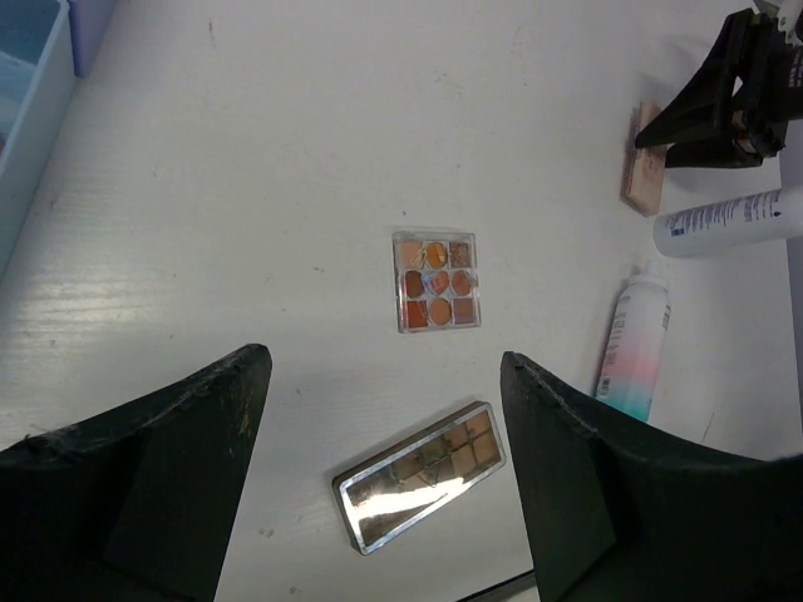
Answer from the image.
With respect to the fingertips, the multicolour palette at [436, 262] shows up on the right side of the frame.
Horizontally in the image, the multicolour palette is, relative to the white bottle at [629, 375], to the left.
The vertical direction in the picture that takes the white bottle to the multicolour palette is up.
